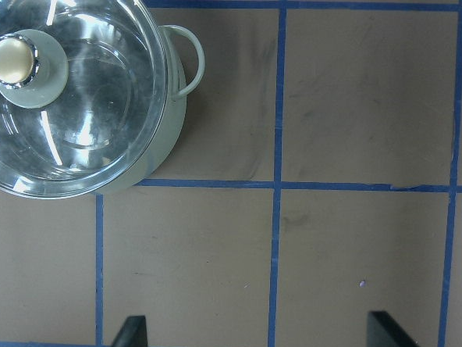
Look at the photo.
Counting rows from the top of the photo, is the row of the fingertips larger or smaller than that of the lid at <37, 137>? Larger.
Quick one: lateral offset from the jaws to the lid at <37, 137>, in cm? 21.6 centimetres to the left.
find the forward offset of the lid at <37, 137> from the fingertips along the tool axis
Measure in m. Around 0.235 metres.
